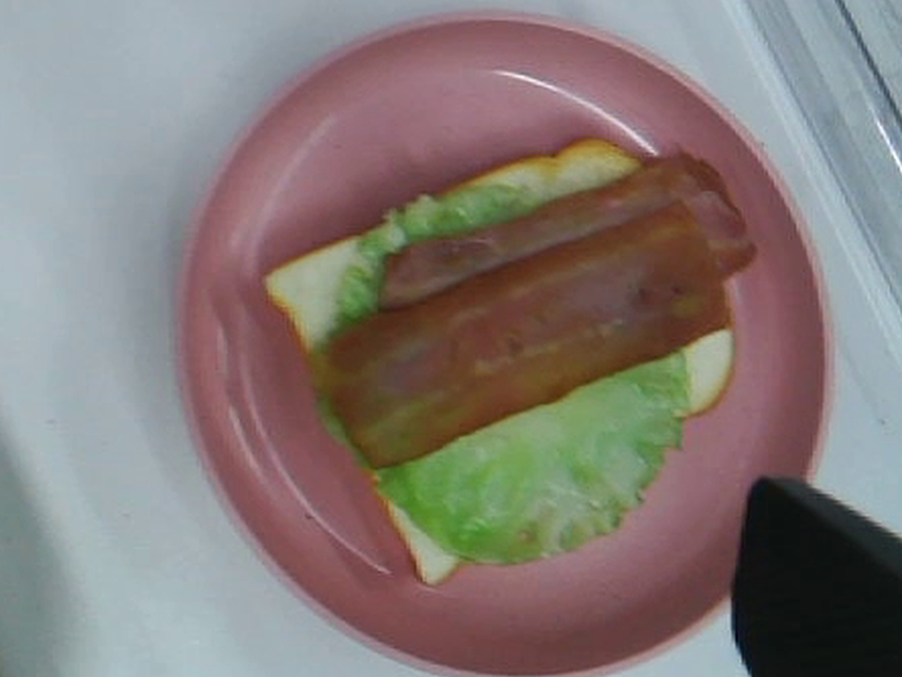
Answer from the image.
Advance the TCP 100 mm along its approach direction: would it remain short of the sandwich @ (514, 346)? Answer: Yes
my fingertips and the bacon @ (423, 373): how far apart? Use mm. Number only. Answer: 187
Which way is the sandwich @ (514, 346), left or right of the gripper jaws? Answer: right
